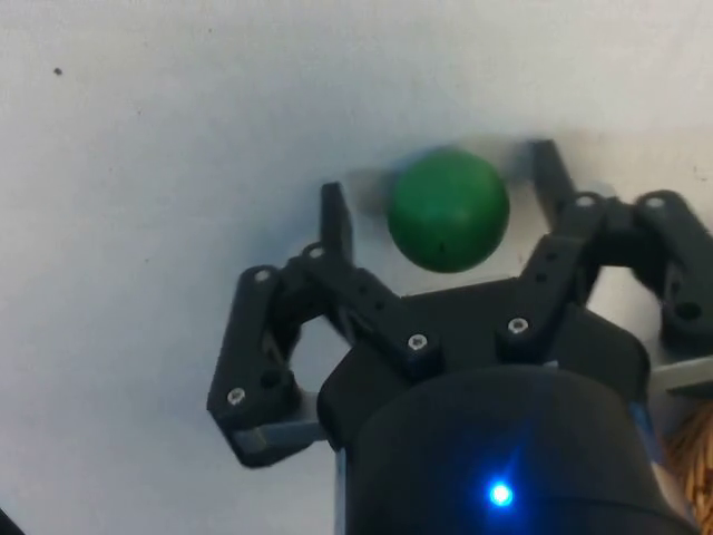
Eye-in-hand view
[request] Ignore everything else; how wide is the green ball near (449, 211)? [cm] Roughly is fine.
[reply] 4 centimetres, roughly.
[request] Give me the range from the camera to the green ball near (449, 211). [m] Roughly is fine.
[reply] Approximately 0.22 metres.
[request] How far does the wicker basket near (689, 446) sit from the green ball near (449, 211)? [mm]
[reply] ~168 millimetres
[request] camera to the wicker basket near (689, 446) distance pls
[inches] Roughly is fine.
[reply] The wicker basket near (689, 446) sits about 12 inches away.
